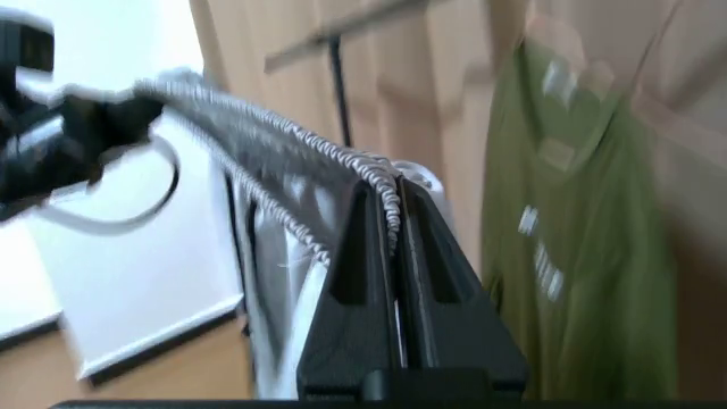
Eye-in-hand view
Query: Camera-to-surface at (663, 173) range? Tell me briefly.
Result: 17.8 inches, roughly.
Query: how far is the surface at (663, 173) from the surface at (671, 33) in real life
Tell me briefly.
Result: It's about 6.4 inches.
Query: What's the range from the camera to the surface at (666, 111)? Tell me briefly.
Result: Roughly 17.1 inches from the viewpoint.
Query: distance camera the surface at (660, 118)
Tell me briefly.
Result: The surface at (660, 118) sits about 17.3 inches away.
